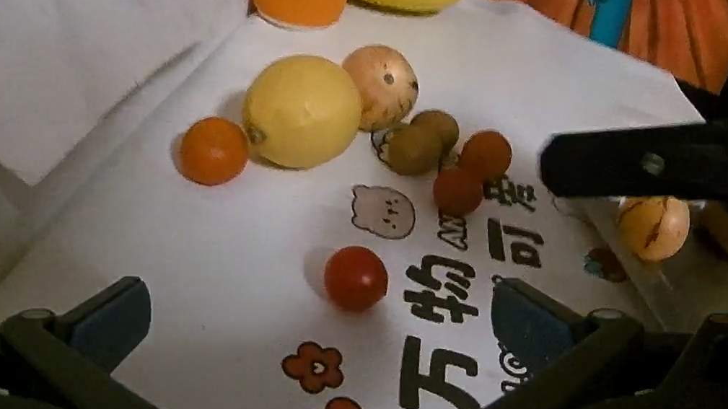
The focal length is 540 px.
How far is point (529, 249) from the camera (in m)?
0.26
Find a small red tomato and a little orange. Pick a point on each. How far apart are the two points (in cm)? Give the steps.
Small red tomato: at (355, 277), depth ≈ 19.9 cm
Little orange: at (215, 150), depth ≈ 24.1 cm
Difference in the image plane ≈ 7.8 cm
Depth difference = 24.1 - 19.9 = 4.2 cm
Straight-line distance = sqrt(difference in the image plane^2 + depth difference^2) = sqrt(7.8^2 + 4.2^2) = 8.9 cm
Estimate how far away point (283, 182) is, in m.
0.27
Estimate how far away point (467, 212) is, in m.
0.27
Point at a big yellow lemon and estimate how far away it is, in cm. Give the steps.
Position in the image: (302, 111)
Edges: (242, 108), (362, 116)
Size in pixels = sqrt((362 - 242)^2 + (116 - 108)^2) = 120 px
True size ≈ 6.1 cm
Distance = focal length * true size / size in pixels = 540 * 6.1 / 120 = 27.4 cm
